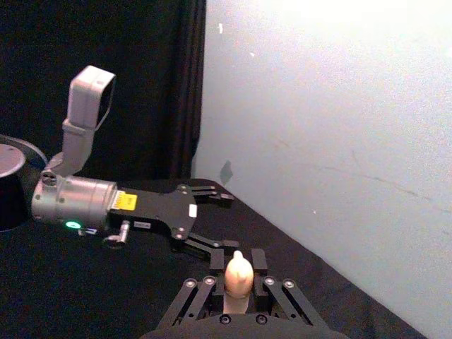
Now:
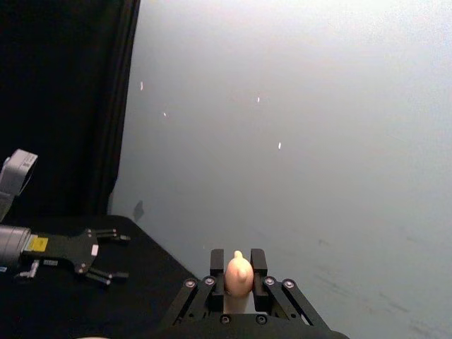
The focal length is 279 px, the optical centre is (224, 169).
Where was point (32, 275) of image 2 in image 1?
[123, 240]
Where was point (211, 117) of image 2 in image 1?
[321, 41]
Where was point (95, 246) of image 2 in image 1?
[193, 206]
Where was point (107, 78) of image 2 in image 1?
[183, 25]
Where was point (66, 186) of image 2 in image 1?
[150, 150]
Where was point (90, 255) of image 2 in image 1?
[187, 217]
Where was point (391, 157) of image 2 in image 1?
out of view
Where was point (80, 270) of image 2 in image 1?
[179, 236]
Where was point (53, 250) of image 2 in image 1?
[144, 209]
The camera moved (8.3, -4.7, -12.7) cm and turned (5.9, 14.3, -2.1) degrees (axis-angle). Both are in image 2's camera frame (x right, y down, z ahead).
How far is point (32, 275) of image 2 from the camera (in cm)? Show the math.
Same point in image 1: (123, 240)
Lens distortion: small
Corrected for the turn = (123, 240) rotated by (-5.9, -14.3, 2.1) degrees = (25, 278)
Parallax in x = 25 - 32 = -7 px, too small to triangulate
Estimated depth ≈ 36.9 cm
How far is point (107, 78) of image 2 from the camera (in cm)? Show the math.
Same point in image 1: (183, 25)
Lens distortion: small
Corrected for the turn = (183, 25) rotated by (-5.9, -14.3, 2.1) degrees = (117, 49)
Parallax in y = 49 - 78 = -29 px
Pixels from centre = 49 - 169 = -120 px
Depth = (focal length * move down - pixels from centre * move ahead) / parallax = (279 * (-4.7) - (-120) * (-12.7)) / (-29) = (-1311.3 - 1524) / (-29) = -2835.3 / (-29) = 97.8 cm
